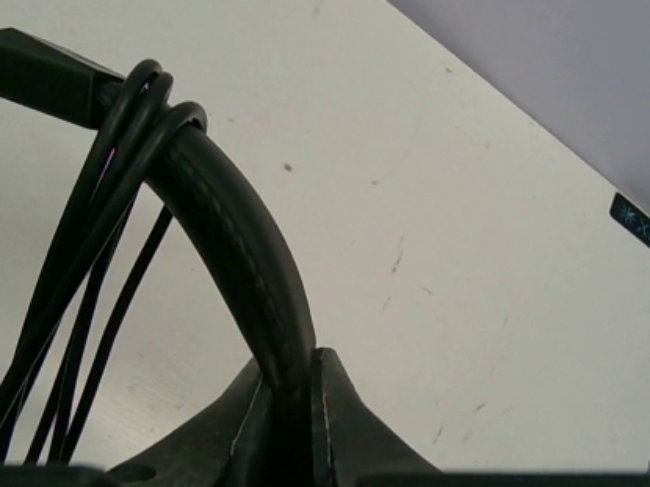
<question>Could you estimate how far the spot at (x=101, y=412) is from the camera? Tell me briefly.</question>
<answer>It's about 36.1 cm away.</answer>
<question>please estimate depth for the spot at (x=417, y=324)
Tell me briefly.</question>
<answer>Estimated at 46.8 cm.</answer>
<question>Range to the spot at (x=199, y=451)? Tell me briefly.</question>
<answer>Roughly 8.6 cm from the viewpoint.</answer>
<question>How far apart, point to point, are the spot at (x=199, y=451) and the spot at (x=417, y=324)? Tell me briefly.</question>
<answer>Somewhere around 39.4 cm.</answer>
